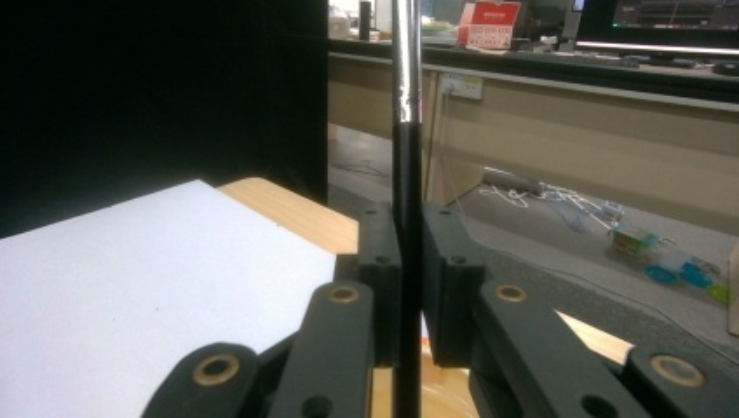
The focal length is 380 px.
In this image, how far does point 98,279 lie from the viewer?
14.08 inches

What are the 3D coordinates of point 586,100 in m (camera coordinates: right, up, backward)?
(0.659, 0.330, -1.140)

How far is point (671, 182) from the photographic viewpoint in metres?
1.094

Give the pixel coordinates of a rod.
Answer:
[406, 175]

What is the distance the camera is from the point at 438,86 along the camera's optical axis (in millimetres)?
1433

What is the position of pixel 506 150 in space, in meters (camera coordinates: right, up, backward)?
(0.497, 0.211, -1.368)

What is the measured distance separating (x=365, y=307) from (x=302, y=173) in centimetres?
124.6

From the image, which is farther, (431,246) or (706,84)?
(706,84)

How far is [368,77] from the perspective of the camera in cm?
163.8

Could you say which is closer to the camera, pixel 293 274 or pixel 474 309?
pixel 474 309

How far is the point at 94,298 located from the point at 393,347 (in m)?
0.360

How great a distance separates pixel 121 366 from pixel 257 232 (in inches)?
7.64

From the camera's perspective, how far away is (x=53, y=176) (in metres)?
0.705

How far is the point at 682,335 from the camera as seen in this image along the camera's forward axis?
1.182 meters

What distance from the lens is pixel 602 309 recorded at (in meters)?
1.269

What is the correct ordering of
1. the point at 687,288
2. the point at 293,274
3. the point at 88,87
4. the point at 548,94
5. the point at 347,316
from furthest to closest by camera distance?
the point at 687,288, the point at 548,94, the point at 88,87, the point at 293,274, the point at 347,316

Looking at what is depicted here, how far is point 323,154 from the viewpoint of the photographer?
1337 millimetres

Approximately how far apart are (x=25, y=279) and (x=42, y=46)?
494 millimetres
